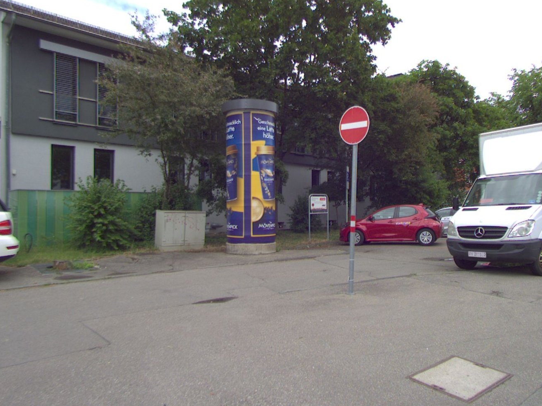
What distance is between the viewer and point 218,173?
1559 centimetres

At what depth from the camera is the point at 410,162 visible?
68.4ft

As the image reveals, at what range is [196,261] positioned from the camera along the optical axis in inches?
400

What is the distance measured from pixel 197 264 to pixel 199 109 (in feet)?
15.4

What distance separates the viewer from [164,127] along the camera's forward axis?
11.1 metres

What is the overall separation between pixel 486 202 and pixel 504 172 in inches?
46.9

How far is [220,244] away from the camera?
14.0 meters

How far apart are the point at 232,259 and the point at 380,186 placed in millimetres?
14235

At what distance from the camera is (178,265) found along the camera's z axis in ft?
32.1

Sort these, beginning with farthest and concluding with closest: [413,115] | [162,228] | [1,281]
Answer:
1. [413,115]
2. [162,228]
3. [1,281]

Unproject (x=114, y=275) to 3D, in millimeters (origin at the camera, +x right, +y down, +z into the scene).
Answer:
(-3191, 1416, 8637)

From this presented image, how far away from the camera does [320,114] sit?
1534cm

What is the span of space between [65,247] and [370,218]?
10.1 metres

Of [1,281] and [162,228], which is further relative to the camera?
[162,228]

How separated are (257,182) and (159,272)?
3712 millimetres

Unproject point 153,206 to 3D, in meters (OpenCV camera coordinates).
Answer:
(-3.95, 0.12, 14.16)

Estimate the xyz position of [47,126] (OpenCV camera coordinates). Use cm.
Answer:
(-804, -265, 1535)

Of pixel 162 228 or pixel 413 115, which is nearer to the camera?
pixel 162 228

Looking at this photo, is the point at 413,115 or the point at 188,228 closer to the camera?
the point at 188,228

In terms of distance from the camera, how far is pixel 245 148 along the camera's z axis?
37.4ft

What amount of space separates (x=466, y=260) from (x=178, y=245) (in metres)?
8.10

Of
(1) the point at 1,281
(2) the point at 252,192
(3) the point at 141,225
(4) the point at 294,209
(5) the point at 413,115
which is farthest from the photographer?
(4) the point at 294,209

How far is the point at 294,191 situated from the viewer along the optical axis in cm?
2400
